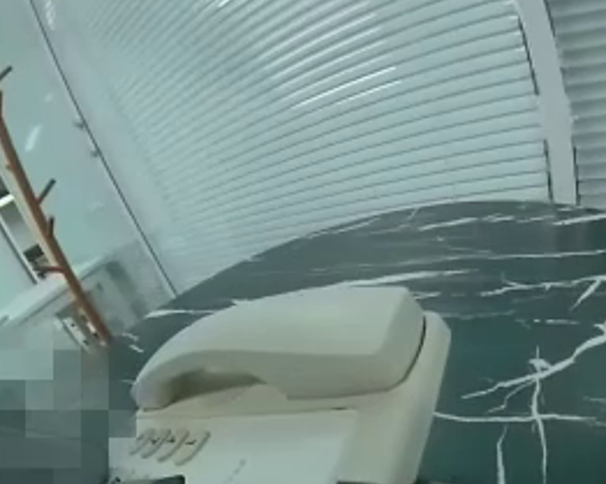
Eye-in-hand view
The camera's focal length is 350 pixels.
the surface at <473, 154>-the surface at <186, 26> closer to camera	surface at <473, 154>
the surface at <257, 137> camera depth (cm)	67.1
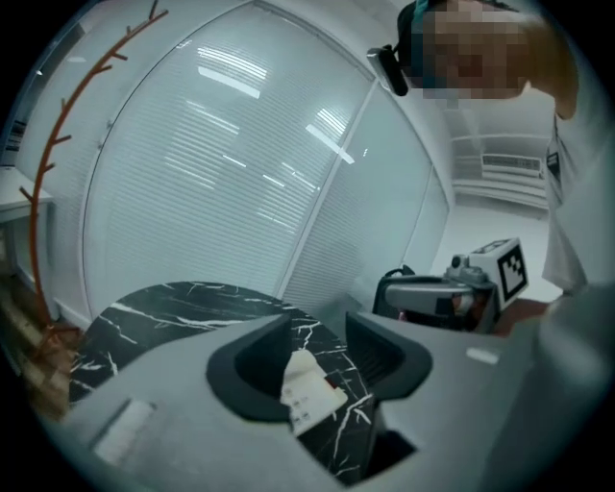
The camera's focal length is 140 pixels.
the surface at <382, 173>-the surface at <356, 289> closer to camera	surface at <382, 173>
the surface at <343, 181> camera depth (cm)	73.2
